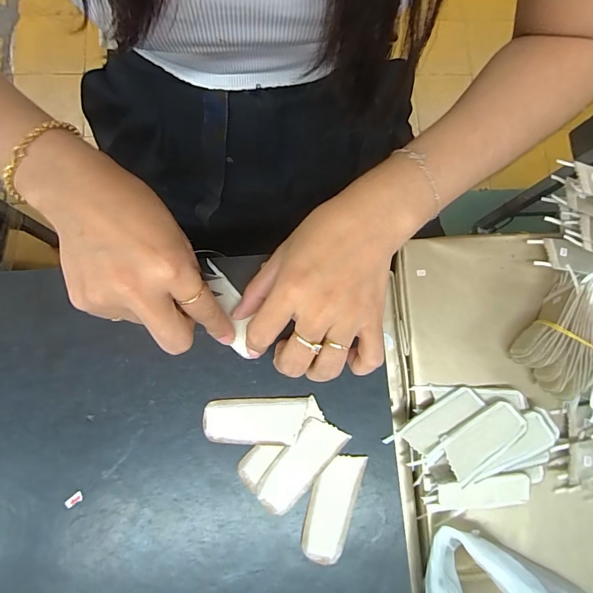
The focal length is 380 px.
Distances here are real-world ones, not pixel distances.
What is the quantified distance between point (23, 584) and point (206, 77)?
38.6 centimetres

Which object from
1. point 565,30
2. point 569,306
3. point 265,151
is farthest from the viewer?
point 265,151

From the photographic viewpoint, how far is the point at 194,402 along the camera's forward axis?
0.27m

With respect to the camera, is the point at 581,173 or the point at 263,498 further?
the point at 581,173

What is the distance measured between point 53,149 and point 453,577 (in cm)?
37.5

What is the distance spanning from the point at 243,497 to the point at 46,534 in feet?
0.42

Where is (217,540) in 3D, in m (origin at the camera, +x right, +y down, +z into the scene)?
(-0.054, 0.167, 0.256)

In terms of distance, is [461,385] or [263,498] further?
[461,385]

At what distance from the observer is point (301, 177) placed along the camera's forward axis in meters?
0.37

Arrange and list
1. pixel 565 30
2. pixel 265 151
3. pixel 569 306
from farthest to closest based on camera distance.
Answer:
pixel 265 151 > pixel 569 306 > pixel 565 30

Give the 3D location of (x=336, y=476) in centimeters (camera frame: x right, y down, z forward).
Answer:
(2.8, 12.8, 26.7)

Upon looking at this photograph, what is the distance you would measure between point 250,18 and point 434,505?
35.2cm

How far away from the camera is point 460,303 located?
315 millimetres

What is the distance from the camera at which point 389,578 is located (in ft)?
0.85

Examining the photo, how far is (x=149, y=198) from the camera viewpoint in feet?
0.74

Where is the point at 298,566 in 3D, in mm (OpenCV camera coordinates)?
(2, 184, 256)

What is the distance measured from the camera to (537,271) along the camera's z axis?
1.065 feet

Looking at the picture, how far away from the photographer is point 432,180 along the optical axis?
24.5 cm

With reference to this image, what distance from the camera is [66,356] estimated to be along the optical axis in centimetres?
26.9

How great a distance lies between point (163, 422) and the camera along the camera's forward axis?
26.6cm

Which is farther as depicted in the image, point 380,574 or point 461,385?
point 461,385

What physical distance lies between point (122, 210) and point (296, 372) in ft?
0.46

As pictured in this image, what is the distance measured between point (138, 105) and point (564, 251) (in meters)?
0.40
